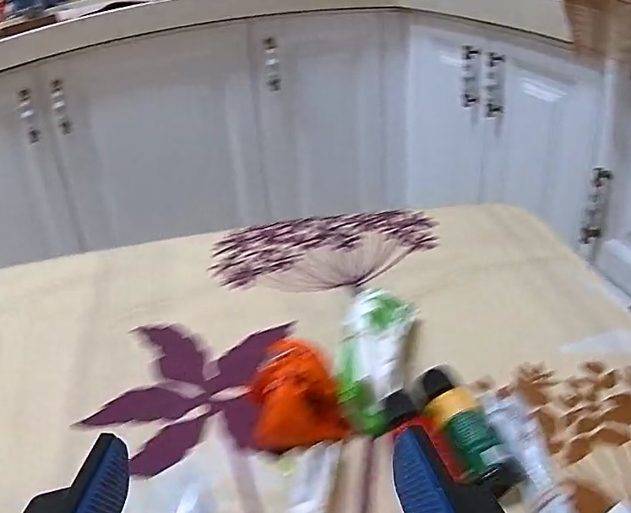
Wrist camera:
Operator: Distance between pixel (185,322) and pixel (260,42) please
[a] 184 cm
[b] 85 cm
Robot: [b]
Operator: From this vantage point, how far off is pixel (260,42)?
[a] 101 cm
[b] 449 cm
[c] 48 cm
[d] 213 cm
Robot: [a]
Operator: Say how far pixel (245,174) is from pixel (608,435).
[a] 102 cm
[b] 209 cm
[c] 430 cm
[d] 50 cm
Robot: [a]
